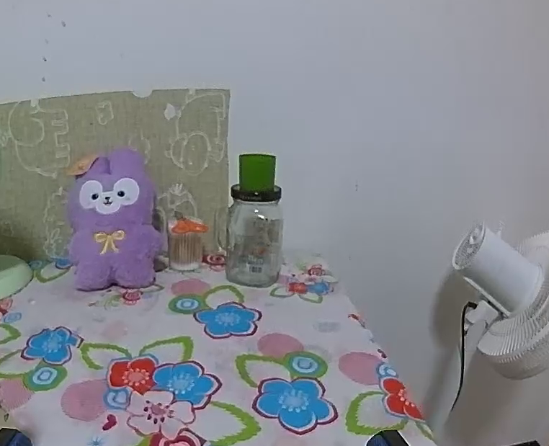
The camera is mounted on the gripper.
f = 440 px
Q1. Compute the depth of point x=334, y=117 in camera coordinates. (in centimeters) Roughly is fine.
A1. I'd estimate 75 centimeters.

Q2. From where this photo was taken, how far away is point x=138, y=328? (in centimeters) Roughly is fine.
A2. That's 51 centimeters.

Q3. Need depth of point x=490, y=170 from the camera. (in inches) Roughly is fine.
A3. Its depth is about 33 inches.

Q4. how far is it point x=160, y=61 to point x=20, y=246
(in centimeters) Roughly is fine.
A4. 41 centimeters

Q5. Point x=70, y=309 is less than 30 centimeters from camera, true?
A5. No.

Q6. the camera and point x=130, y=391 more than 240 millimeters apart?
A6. Yes.

